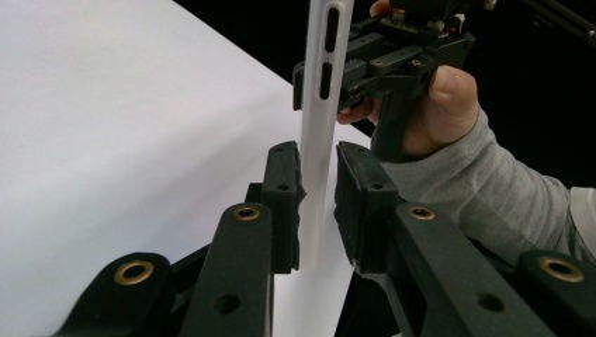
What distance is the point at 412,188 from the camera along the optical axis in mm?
296

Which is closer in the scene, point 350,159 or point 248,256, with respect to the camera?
point 248,256

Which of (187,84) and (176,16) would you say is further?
(176,16)

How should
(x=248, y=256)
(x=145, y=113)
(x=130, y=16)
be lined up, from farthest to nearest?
(x=130, y=16), (x=145, y=113), (x=248, y=256)

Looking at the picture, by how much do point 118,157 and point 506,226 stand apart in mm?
356

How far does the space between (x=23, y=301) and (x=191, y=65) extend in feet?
1.117

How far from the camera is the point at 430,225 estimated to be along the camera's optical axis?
6.7cm

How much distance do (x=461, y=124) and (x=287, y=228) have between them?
219 millimetres

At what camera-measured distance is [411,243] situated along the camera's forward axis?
0.063 metres

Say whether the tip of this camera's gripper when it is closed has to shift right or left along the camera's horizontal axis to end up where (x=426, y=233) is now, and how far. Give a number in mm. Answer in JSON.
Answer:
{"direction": "right", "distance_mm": 17}

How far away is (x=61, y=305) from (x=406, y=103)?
25.9 cm

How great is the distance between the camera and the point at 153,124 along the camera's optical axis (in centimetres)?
29.9

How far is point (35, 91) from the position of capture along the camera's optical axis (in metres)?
0.254

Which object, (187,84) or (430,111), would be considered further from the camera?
(187,84)

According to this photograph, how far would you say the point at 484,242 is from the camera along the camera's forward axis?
12.05 inches

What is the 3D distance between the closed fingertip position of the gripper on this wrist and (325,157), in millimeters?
6

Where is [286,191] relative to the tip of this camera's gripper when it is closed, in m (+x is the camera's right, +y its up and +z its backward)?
(-0.013, -0.004, 0.031)

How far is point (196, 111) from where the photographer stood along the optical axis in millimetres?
349

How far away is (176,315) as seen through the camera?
0.182ft

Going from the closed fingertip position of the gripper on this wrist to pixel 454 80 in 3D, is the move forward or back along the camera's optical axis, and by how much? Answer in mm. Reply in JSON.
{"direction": "forward", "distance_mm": 96}

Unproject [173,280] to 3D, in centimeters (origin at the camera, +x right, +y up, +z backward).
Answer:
(-2.4, -2.2, -5.9)

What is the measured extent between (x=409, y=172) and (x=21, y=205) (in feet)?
0.964

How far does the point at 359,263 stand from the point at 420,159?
226 mm

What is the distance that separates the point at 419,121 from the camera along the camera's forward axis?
0.257 metres

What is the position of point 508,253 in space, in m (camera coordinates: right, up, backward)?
(0.214, -0.086, -0.307)

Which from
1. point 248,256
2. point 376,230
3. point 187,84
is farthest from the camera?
point 187,84

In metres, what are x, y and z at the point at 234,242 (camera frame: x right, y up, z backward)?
(-0.013, -0.015, -0.063)
